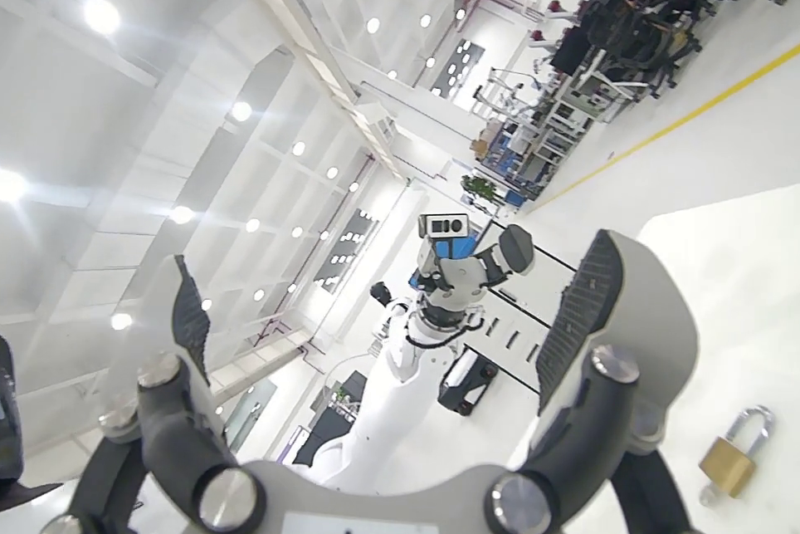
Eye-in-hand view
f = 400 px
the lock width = 0.038 m
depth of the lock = 0.309 m
